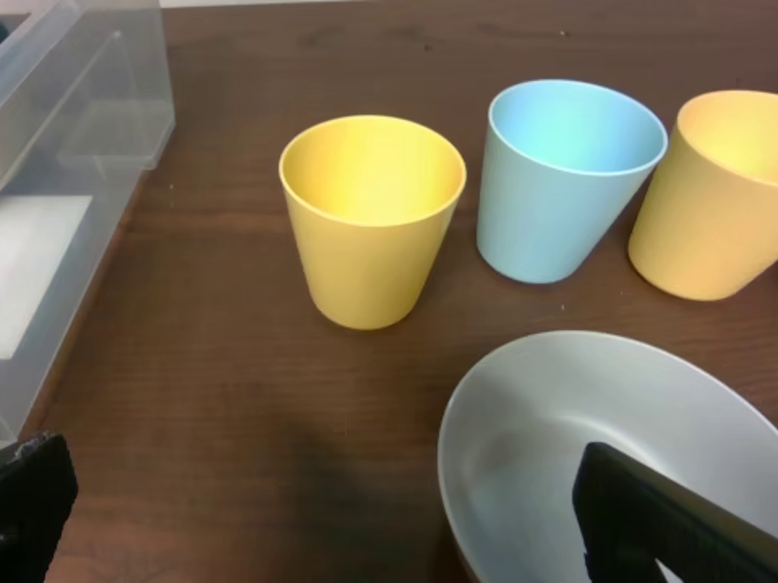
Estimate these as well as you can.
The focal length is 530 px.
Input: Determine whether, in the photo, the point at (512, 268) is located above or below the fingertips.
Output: above
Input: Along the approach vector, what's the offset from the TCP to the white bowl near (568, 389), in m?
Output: 0.109 m
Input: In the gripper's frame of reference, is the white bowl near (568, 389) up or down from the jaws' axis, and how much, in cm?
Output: down by 5.7 cm
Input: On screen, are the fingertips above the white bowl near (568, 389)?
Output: no
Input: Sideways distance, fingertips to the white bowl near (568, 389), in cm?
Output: right by 10.4 cm
